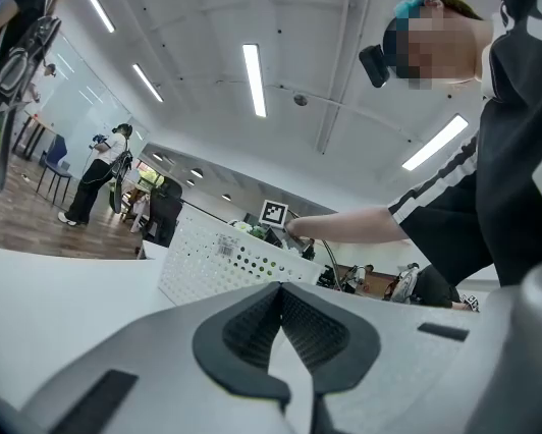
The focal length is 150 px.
Q: How far do you reckon the surface at 378,142 is from the surface at 200,105 in meters? Tell me briefly.
A: Around 4.76 metres.
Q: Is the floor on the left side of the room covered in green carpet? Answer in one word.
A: No
Q: What's the camera's distance to the spot at 230,256 in meters? Answer in a sentence.
A: I'd say 0.28 metres.
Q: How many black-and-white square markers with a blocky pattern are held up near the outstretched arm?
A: One
Q: does the surface at 246,147 exceed 7 metres in distance from the camera
A: No
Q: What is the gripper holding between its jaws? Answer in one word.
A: Nothing
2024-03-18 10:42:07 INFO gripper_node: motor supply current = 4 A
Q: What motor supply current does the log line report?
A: The log line reports a motor supply current of 4 A.
